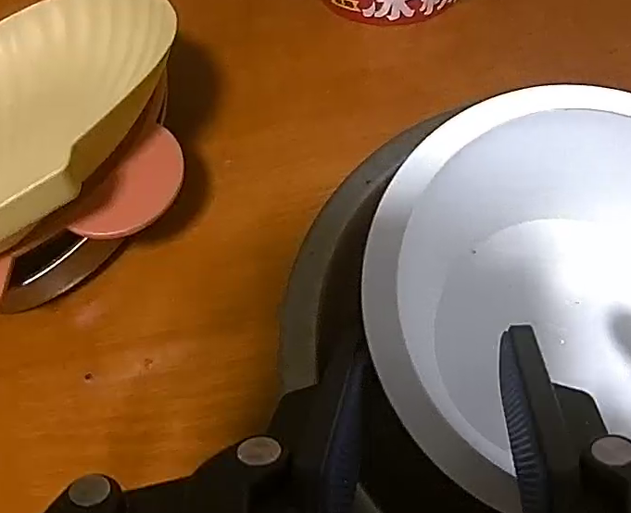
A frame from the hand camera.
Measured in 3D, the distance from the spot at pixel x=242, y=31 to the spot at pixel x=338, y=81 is 6 centimetres.
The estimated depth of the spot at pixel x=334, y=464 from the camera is 8 centimetres.
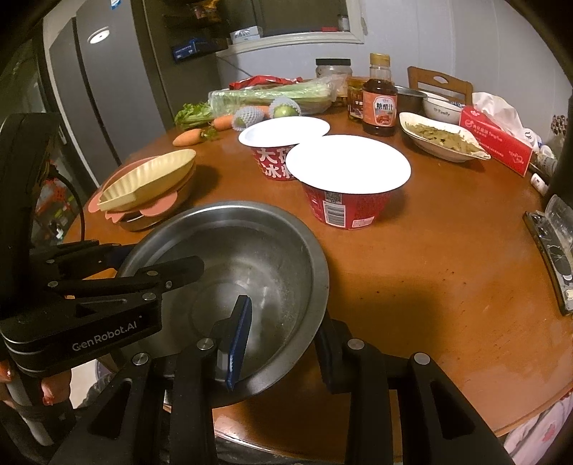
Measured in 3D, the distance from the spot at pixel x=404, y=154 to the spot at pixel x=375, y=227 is 18 centimetres.
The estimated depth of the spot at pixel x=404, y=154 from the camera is 28 centimetres.
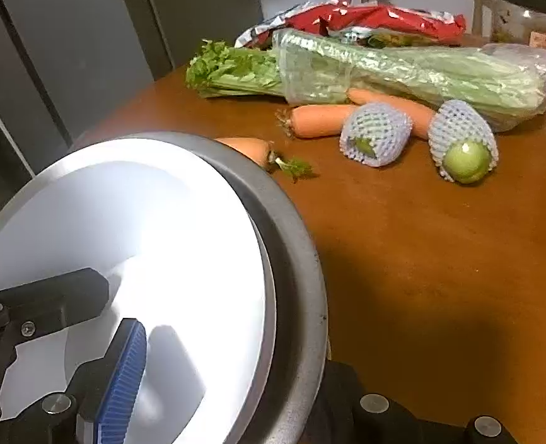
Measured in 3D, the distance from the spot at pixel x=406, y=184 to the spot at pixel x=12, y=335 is 31 centimetres.
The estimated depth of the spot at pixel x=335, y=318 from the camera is 25 centimetres.
